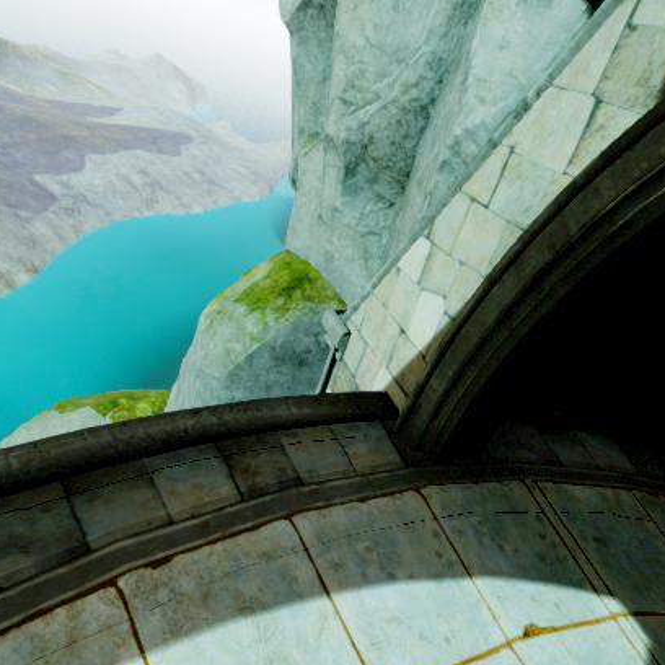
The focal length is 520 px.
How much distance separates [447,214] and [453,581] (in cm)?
245

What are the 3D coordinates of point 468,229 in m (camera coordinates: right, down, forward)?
(0.98, -0.75, 3.62)

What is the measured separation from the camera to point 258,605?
278 cm

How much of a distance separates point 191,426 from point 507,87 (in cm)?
306

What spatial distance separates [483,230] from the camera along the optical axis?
3.49 metres

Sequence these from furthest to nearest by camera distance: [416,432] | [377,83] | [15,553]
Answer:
[377,83] > [416,432] > [15,553]

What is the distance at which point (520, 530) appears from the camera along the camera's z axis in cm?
370

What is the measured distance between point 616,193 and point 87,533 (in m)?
3.23

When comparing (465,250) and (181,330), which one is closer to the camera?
(465,250)

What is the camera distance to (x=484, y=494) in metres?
3.91

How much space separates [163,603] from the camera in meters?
2.66

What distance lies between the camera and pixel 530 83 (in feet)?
10.4

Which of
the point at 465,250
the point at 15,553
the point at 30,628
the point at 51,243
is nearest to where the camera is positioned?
the point at 30,628

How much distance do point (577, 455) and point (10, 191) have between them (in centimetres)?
3969

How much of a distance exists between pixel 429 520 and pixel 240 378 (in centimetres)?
313

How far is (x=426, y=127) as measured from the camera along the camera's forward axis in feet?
15.1

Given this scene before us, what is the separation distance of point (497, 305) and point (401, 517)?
1517 millimetres

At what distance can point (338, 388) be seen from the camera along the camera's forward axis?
534 cm

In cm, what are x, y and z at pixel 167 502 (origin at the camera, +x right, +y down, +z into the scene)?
(-93, 95, 313)

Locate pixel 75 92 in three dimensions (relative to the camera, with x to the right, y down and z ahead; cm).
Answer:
(-3056, -2906, 6181)

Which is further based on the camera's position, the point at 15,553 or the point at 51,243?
the point at 51,243

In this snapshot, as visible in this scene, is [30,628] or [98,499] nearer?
[30,628]

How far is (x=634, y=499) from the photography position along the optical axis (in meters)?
4.35
